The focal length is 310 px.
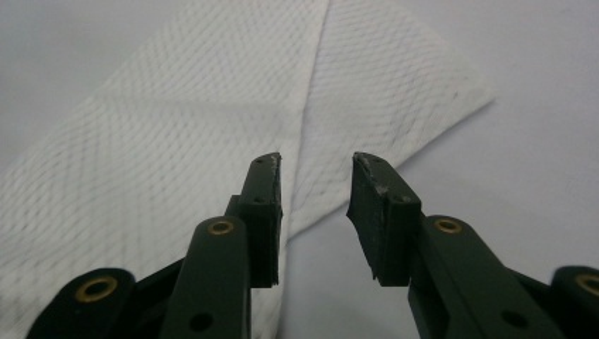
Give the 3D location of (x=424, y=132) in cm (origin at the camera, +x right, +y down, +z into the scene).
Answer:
(6.8, -2.0, 16.7)

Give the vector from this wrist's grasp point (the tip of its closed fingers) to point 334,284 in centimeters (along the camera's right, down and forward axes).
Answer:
(0.7, 4.6, 2.6)

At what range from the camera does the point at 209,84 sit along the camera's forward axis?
0.652 feet

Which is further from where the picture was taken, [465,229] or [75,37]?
[75,37]

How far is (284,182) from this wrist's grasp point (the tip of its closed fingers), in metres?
0.053

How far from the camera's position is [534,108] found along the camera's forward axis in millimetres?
170

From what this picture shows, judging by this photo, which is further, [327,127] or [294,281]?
[327,127]

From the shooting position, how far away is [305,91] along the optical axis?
188 millimetres

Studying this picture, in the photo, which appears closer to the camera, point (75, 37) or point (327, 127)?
point (327, 127)

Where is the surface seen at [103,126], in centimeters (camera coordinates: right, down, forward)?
(-12.3, -2.7, 19.3)

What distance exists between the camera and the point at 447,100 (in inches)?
6.83

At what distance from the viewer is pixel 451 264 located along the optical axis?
59 millimetres

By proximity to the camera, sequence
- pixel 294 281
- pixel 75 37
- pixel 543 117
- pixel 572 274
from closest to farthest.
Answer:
pixel 572 274, pixel 294 281, pixel 543 117, pixel 75 37

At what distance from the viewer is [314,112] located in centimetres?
18.0

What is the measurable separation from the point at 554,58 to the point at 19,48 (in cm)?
37.3

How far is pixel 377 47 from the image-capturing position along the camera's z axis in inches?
7.76

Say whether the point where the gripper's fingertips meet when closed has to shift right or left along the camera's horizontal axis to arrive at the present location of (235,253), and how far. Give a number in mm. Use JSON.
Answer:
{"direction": "left", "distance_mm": 22}

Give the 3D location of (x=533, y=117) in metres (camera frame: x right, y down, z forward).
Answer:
(0.129, -0.028, 0.167)

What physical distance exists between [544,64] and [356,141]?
12.5 centimetres

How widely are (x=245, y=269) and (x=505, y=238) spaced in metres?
0.134

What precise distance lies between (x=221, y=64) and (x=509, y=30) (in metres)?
0.188

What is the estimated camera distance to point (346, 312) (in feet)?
0.435

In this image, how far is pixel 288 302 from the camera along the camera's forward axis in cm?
13.7

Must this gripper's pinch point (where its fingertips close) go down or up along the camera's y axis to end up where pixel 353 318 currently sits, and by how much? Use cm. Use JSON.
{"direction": "down", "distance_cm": 5.8}

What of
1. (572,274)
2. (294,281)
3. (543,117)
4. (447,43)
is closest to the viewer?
(572,274)

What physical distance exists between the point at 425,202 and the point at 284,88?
0.345 feet

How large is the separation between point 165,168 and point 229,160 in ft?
0.122
